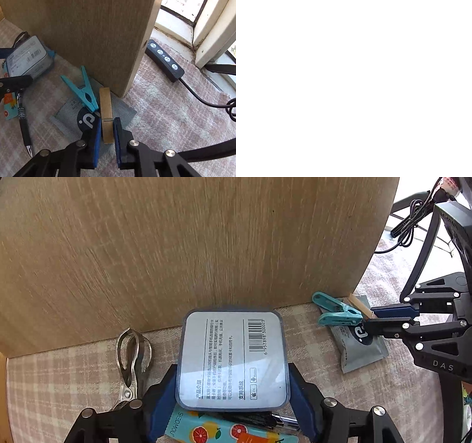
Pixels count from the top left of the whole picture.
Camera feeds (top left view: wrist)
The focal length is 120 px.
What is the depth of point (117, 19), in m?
0.064
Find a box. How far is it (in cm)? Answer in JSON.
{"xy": [29, 60], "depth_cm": 13.0}
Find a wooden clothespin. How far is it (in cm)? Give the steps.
Pixel: (105, 111)
Opposite edges: (104, 87), (109, 143)
Size in the image = √((109 − 104)² + (143 − 87)²) = 56 px
Actual size ≈ 5.9 cm
Distance from the camera = focal length × actual size ÷ size in the image = 120 × 5.9 ÷ 56 = 12.6 cm
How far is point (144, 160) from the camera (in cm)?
6.0
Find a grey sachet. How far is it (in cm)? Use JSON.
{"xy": [78, 121], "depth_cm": 12.5}
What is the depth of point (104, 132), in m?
0.114
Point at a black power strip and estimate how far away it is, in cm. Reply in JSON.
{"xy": [165, 60], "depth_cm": 13.3}
